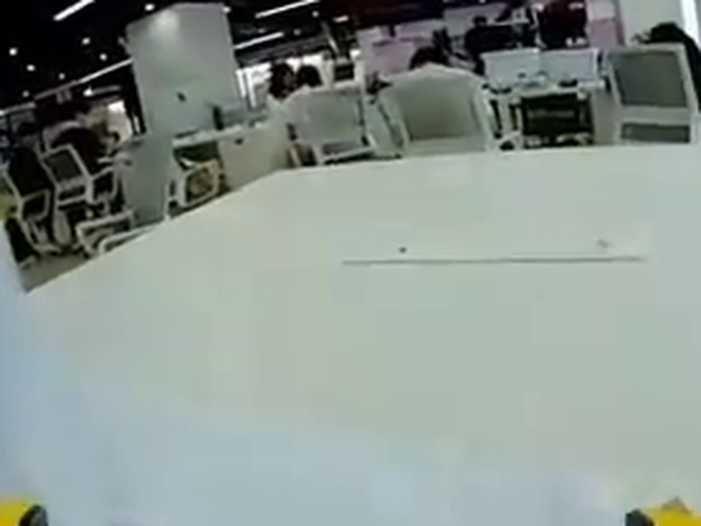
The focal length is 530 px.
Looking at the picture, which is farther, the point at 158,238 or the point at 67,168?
the point at 67,168

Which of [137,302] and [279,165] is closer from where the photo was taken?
[137,302]

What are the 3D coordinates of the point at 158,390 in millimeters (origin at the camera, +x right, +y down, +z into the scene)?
(-136, 90, 353)

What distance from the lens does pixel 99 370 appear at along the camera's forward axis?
396 millimetres

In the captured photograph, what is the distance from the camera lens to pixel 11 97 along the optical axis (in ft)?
14.879

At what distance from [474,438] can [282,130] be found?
3622 mm

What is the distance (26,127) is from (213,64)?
203.6 centimetres

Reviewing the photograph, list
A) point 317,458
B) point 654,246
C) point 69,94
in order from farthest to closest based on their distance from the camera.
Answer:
point 69,94
point 654,246
point 317,458

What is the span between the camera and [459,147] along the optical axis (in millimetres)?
2431

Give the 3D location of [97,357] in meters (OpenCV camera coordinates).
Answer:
(-0.218, 0.081, 0.420)

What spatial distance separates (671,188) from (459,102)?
1.796 m

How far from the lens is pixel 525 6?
5182mm

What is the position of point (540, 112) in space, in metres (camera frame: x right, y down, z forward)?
(1.243, -0.989, 3.247)

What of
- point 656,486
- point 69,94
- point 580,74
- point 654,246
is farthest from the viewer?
point 69,94

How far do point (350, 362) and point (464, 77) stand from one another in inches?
84.01

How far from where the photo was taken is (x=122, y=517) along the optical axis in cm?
23.0

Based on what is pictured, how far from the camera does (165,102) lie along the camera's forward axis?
499.9cm

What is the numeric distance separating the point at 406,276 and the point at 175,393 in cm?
22.8

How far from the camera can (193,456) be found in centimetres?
27.5

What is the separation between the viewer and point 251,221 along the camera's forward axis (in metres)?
0.800

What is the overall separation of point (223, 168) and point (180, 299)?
3313mm

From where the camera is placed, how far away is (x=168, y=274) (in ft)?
2.021
